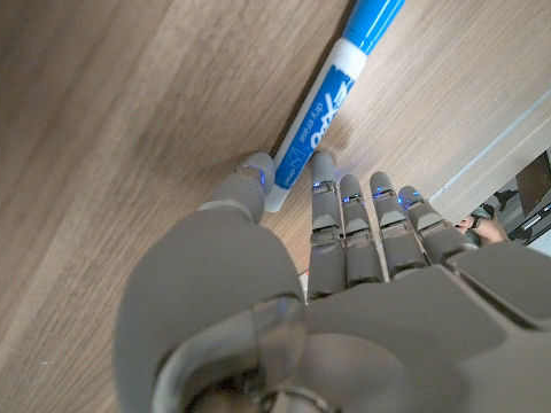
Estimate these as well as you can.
[request] hey which is further back, the surface at <185, 187> or the surface at <139, 117>
[reply] I'd go with the surface at <185, 187>.
[request] what is distance of the surface at <548, 109> to the camera
[reply] 25.8 cm, roughly.
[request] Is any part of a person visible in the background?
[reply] Yes, a hand.
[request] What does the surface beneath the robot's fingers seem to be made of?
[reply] It seems to be made of wood or a wood-look laminate.
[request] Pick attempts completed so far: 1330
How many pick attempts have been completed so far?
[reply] So far, 1330 pick attempts have been completed.
[request] Compute the depth of the table at <64, 126> in camera coordinates.
[reply] About 9.0 cm.
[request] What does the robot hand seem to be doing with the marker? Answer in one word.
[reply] Grasping
